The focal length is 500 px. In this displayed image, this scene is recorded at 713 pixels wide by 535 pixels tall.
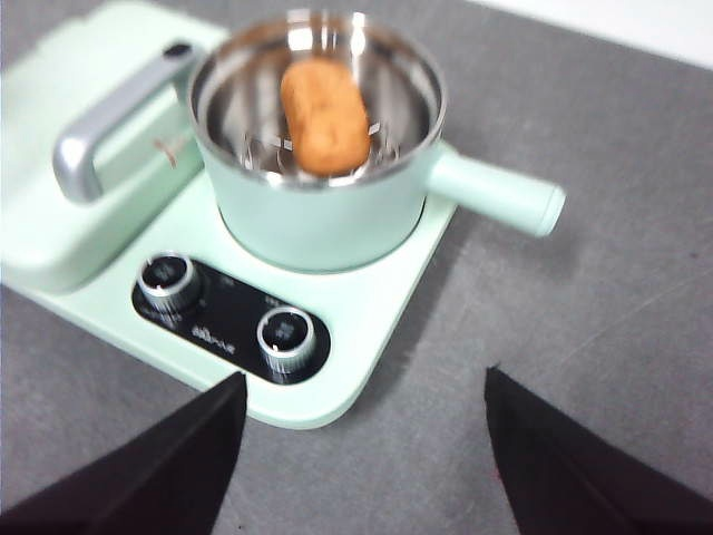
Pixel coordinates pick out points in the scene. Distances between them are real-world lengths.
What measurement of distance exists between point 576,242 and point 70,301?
1.265 feet

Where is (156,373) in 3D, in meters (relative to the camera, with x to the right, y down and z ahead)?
(-0.146, 0.076, 0.353)

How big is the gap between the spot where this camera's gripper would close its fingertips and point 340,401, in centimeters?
17.4

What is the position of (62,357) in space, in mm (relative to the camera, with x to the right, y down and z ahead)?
(-214, 65, 357)

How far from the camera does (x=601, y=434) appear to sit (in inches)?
13.38

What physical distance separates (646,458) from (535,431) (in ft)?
0.988

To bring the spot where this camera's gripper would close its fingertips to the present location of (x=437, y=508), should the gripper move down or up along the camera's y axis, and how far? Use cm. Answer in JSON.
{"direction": "down", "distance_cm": 12.0}

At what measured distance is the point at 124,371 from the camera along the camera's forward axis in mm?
352

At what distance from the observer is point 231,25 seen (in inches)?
23.66

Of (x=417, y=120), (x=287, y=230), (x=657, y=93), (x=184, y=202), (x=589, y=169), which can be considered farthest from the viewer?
(x=657, y=93)

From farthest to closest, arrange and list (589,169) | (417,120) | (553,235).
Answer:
(589,169) → (553,235) → (417,120)

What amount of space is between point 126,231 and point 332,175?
14.2cm

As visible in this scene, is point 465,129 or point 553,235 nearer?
point 553,235

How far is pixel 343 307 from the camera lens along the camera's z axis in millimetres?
324

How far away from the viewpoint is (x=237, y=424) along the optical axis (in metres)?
0.114

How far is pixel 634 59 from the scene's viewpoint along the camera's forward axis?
1.940ft

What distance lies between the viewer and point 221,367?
0.295 metres

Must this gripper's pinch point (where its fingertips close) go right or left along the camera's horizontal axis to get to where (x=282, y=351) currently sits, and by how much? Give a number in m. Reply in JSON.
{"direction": "left", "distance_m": 0.048}

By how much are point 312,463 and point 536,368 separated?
0.172m

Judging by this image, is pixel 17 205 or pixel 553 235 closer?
pixel 17 205

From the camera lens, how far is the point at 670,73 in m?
0.579

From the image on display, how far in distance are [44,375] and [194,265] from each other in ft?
0.464

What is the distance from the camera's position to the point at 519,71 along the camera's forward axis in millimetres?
569

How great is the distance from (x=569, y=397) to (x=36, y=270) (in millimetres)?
354

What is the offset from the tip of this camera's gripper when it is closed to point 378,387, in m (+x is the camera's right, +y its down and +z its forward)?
(0.008, 0.056, 0.230)

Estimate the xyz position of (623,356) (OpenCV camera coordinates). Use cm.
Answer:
(19.0, 6.7, 37.3)
